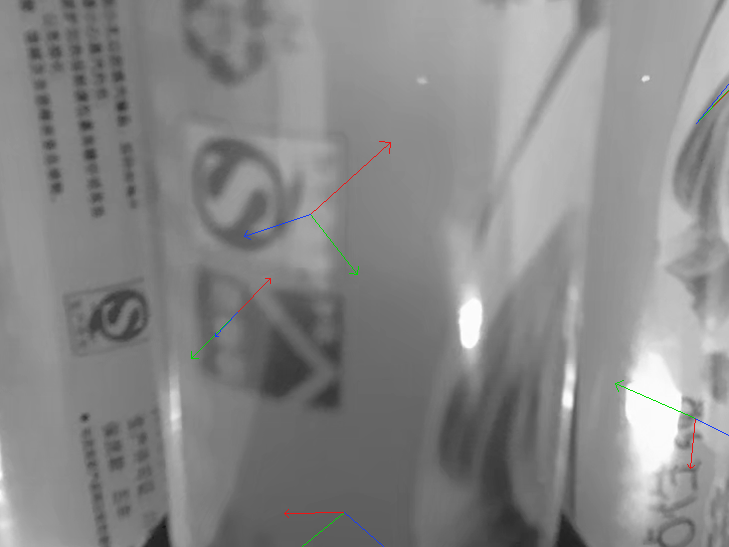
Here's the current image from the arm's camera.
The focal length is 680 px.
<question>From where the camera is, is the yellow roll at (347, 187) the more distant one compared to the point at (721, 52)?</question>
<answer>No.</answer>
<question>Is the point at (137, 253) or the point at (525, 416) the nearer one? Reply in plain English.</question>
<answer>the point at (525, 416)</answer>
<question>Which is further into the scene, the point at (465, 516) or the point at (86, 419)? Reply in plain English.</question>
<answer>Farther: the point at (86, 419)</answer>
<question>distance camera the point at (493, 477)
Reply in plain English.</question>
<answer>About 0.064 m from the camera.</answer>
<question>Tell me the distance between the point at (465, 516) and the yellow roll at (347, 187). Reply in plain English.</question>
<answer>It comes to 0.030 m.</answer>
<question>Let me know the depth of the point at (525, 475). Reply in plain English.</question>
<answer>Somewhere near 0.066 m.</answer>
